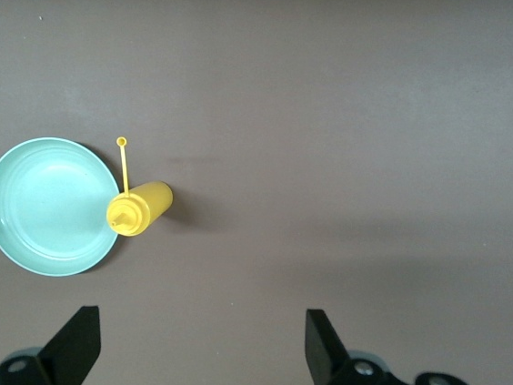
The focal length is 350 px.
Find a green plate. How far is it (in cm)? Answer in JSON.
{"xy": [49, 207], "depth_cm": 51.4}
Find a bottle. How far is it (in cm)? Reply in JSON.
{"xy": [141, 209], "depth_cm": 37.0}
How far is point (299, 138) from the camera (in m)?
0.500
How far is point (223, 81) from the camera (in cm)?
49.4
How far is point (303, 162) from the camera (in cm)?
50.3
